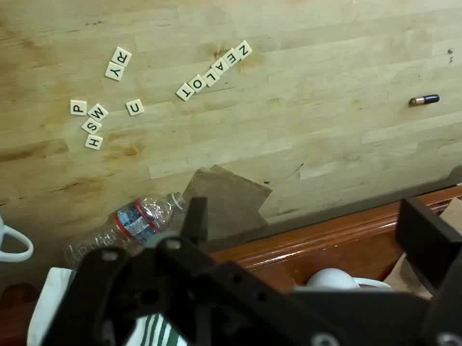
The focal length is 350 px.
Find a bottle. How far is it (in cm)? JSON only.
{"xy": [140, 219], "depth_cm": 51.4}
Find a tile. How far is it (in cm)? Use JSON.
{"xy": [136, 109], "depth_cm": 47.0}
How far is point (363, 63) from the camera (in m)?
0.54
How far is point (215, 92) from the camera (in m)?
0.49
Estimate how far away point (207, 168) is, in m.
0.56
